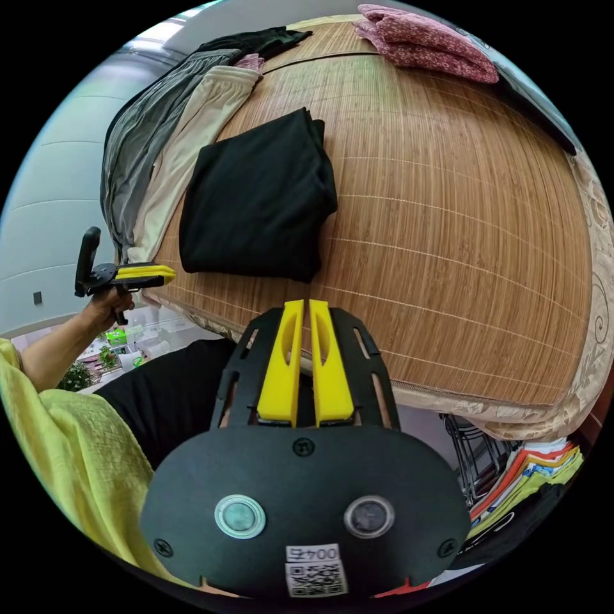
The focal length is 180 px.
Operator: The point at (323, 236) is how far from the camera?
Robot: approximately 20.8 cm
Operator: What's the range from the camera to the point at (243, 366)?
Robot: approximately 7.5 cm
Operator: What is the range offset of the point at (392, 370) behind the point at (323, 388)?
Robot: approximately 12.5 cm
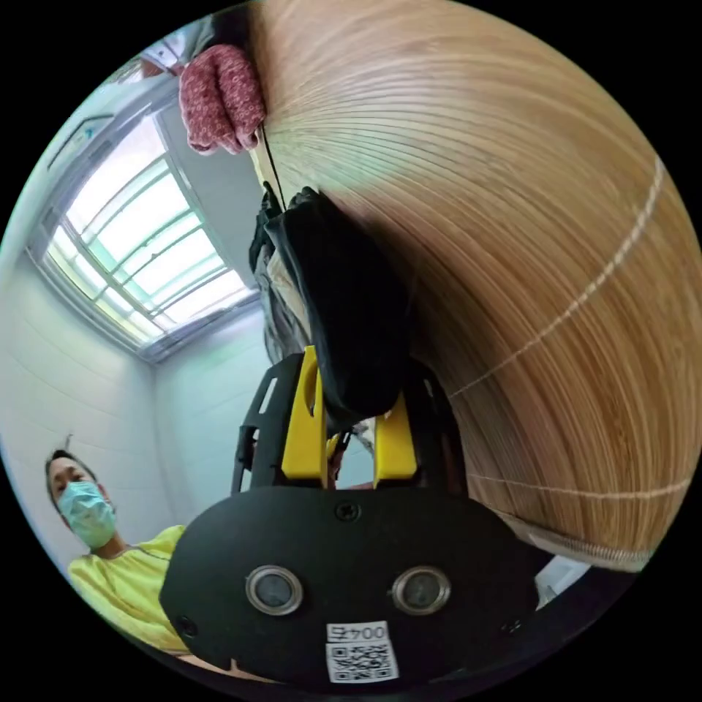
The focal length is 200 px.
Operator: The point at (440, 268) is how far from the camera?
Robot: approximately 8.1 cm
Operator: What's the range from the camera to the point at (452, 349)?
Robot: approximately 10.1 cm
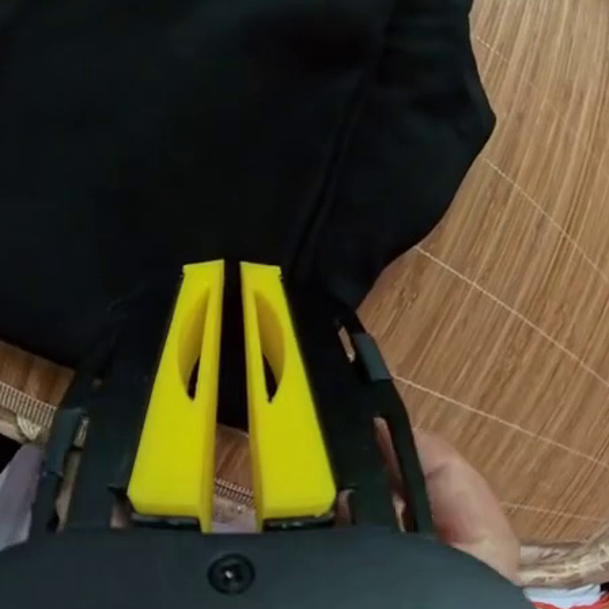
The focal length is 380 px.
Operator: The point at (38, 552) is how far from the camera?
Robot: approximately 4.0 cm
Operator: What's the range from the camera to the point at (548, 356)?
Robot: approximately 22.5 cm
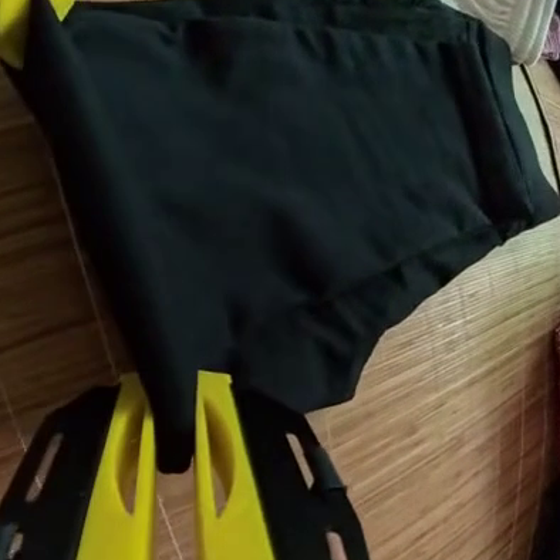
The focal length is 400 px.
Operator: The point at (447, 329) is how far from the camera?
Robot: approximately 31.9 cm
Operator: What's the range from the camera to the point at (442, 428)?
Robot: approximately 31.5 cm
